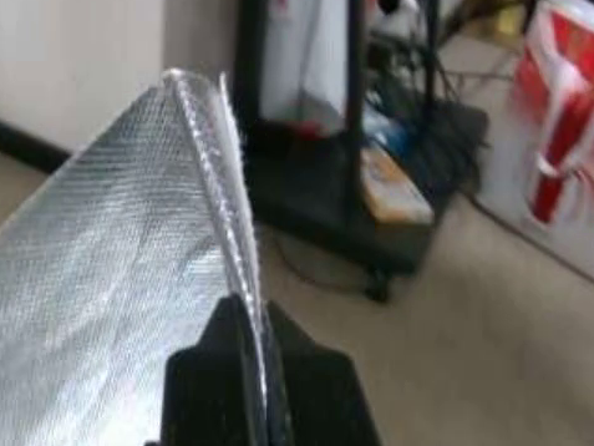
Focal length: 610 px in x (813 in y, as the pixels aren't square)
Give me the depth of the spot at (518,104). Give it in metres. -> 1.218 metres
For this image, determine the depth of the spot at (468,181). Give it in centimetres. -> 129.4 centimetres
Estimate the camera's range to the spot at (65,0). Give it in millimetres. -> 996 millimetres
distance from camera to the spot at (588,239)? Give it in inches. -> 45.3 inches
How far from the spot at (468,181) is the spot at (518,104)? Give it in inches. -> 5.6 inches
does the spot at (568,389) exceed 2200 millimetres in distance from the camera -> no
